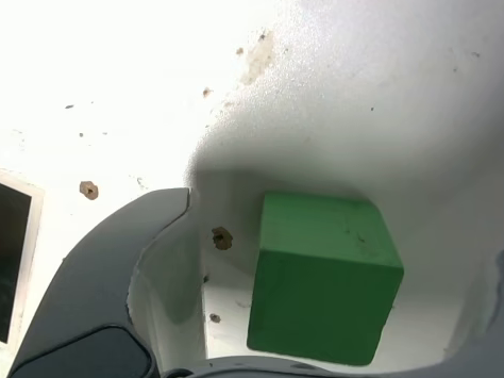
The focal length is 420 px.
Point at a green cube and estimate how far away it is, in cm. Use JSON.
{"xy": [324, 279], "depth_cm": 11.6}
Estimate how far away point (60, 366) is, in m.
0.069
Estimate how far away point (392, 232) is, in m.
0.149
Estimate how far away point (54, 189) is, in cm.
16.8
